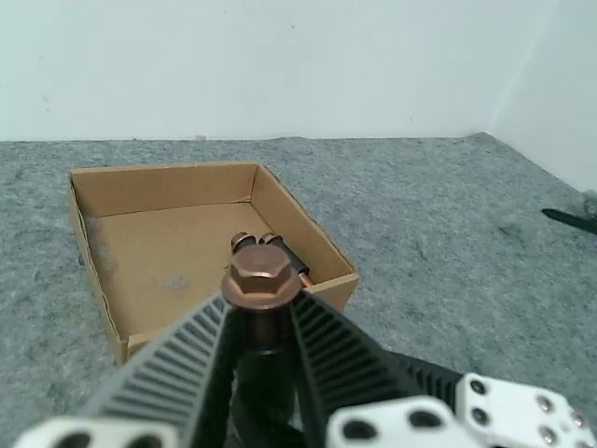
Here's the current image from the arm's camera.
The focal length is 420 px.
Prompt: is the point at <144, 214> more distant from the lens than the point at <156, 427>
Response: Yes.

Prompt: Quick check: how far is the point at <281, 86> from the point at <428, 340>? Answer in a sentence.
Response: The real-world distance between the point at <281, 86> and the point at <428, 340> is approximately 39 centimetres.

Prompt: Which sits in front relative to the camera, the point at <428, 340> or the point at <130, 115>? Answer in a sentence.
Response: Of the point at <428, 340> and the point at <130, 115>, the camera is closer to the point at <428, 340>.

